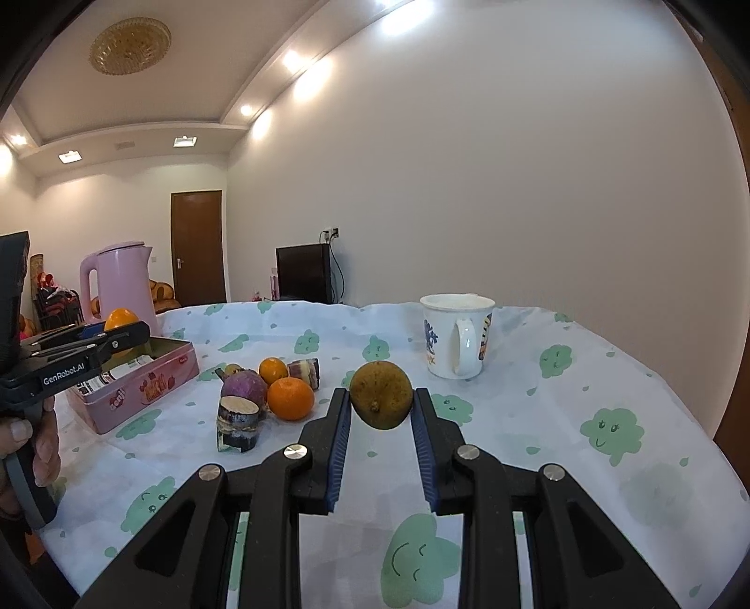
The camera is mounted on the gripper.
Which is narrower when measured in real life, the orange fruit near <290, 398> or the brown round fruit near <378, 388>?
The brown round fruit.
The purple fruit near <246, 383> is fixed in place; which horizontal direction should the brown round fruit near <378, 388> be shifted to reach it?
Left.
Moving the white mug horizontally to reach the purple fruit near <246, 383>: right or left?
Left.
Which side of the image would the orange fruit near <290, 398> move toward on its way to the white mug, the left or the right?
Right.
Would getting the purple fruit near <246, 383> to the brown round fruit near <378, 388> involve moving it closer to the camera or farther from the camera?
Closer.
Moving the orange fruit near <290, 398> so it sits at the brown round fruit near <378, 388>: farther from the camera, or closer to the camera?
Closer.
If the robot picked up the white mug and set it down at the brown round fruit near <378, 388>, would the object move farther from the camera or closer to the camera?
Closer.
